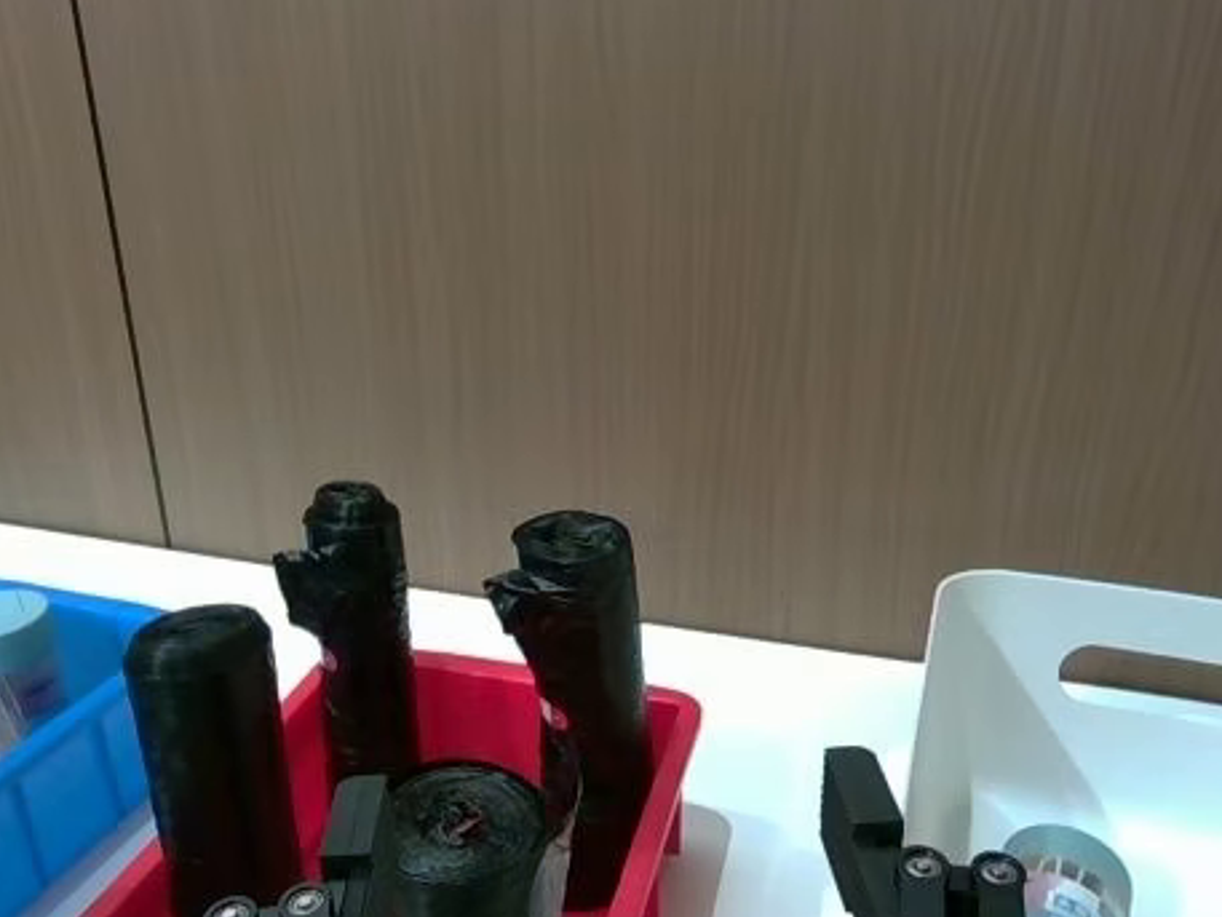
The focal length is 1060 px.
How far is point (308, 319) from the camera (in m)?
0.66
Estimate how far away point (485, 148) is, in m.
0.59
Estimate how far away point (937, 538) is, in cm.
58.8
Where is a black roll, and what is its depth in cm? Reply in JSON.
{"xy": [199, 669], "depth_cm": 31.9}
